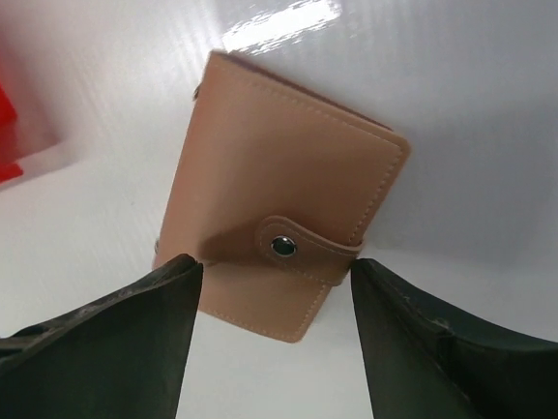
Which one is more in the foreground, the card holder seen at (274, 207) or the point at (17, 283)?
the card holder seen at (274, 207)
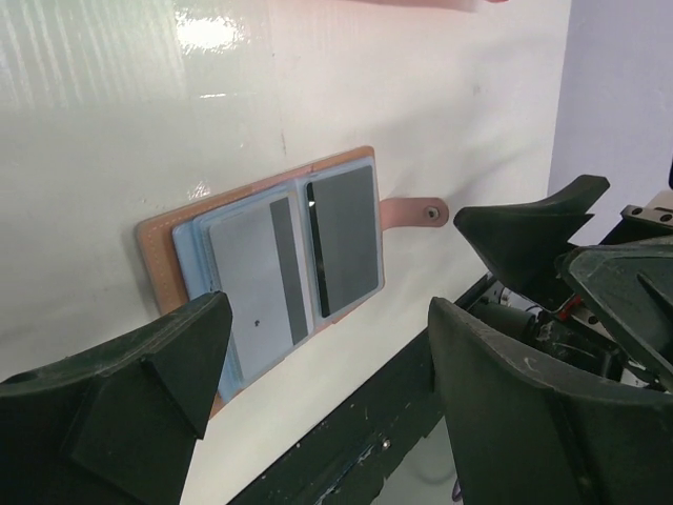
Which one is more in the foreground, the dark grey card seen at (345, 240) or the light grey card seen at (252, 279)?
the light grey card
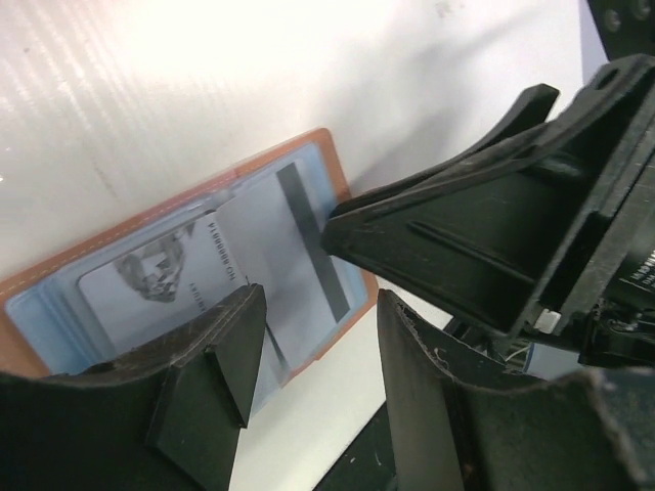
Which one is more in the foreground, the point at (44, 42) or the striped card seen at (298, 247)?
the point at (44, 42)
